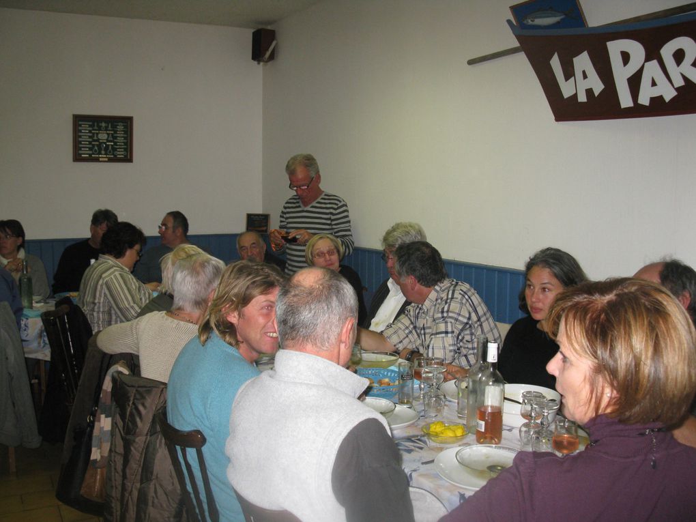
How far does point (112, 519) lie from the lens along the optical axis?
2.07 m

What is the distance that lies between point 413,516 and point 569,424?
75cm

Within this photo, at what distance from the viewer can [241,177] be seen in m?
7.05

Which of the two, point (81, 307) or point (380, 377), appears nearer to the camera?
point (380, 377)

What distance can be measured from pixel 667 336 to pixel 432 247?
1.93 meters

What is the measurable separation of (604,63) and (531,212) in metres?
0.96

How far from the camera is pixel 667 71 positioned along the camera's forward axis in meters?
2.66

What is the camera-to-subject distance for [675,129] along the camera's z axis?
2.83m

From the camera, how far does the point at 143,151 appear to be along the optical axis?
658cm

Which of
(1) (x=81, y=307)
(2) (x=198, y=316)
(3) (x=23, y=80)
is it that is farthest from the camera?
(3) (x=23, y=80)

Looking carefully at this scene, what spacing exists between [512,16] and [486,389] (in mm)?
2481

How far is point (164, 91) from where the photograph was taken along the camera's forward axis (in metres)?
6.60

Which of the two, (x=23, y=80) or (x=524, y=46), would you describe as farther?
(x=23, y=80)

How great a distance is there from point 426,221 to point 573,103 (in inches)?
59.2

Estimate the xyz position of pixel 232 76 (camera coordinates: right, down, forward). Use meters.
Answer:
(-1.25, -2.00, 6.88)

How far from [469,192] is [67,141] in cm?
424

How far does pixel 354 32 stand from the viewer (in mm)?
5277

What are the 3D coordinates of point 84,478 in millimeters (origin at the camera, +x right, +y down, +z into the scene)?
(-1003, 830, 2428)

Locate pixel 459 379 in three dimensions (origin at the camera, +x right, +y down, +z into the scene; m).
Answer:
(0.38, 0.40, 2.16)

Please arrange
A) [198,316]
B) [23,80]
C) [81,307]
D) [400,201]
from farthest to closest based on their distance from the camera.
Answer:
[23,80]
[400,201]
[81,307]
[198,316]

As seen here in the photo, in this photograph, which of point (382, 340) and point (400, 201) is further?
point (400, 201)

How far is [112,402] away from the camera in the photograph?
2.24 meters

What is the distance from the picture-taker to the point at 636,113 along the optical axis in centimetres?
292
